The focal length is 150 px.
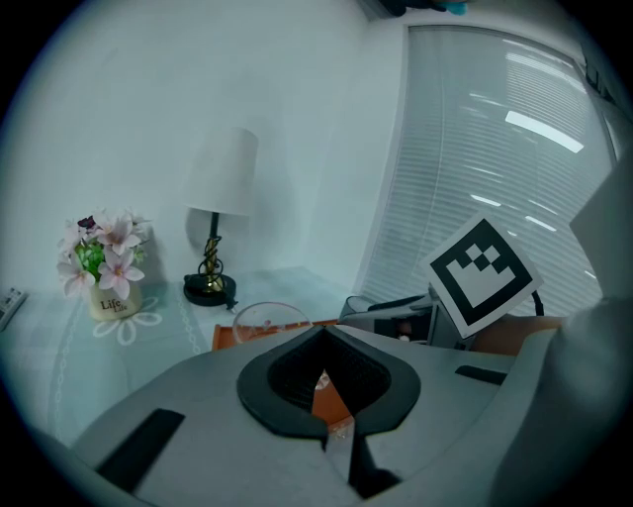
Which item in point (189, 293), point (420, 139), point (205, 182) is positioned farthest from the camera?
point (420, 139)

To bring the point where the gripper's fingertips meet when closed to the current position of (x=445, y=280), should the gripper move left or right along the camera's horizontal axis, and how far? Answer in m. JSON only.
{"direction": "right", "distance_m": 0.075}

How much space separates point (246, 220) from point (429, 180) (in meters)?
0.609

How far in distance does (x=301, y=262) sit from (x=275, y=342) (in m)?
0.606

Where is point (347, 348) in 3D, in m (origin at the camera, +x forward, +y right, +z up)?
(0.077, 0.016, -0.055)

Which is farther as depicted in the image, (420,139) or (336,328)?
(420,139)

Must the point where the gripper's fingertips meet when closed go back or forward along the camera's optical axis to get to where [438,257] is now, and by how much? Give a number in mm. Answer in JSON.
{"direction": "back", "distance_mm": 23}

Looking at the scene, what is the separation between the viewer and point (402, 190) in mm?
463

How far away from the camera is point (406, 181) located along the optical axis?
1.477 ft

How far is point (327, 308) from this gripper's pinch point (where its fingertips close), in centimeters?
31.8

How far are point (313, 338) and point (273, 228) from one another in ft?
1.563

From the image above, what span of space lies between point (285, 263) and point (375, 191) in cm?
45.0

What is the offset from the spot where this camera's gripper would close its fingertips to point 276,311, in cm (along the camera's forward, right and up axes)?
(5.7, -6.0, -1.6)

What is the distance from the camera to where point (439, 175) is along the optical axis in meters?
0.385

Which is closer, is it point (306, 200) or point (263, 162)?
point (263, 162)

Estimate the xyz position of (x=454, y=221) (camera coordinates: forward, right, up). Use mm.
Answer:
(373, 425, 100)

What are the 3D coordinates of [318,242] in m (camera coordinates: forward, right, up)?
(0.635, -0.005, 0.047)

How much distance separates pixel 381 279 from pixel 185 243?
2.033ft

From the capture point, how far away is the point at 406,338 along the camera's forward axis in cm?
10.5

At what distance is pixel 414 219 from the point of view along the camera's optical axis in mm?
447

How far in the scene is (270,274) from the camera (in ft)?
1.705

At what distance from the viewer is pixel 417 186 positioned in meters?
0.431

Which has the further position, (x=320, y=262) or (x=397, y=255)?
(x=320, y=262)

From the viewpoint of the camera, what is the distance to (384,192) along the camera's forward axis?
486 mm

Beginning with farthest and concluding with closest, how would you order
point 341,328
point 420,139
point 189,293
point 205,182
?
point 420,139
point 189,293
point 205,182
point 341,328

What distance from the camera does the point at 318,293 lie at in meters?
0.482

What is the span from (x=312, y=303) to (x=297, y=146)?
53.3cm
